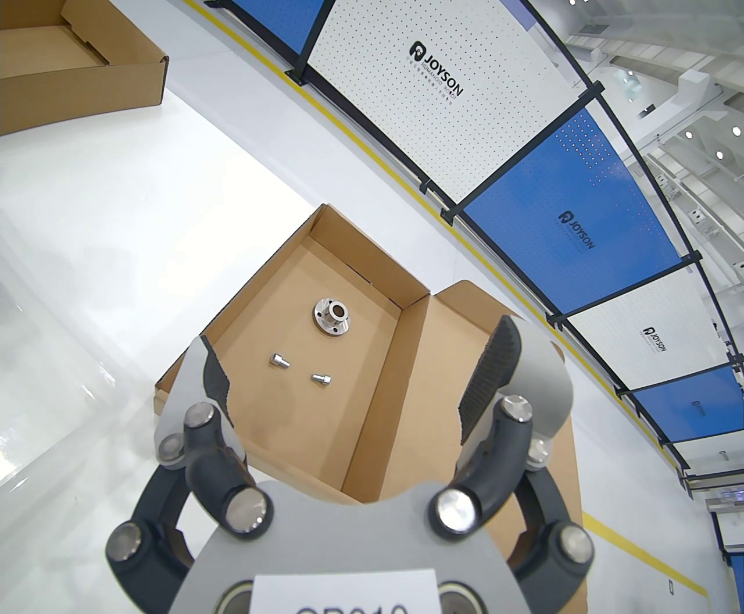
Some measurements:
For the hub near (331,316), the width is 46 mm.
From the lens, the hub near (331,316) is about 352 mm away.
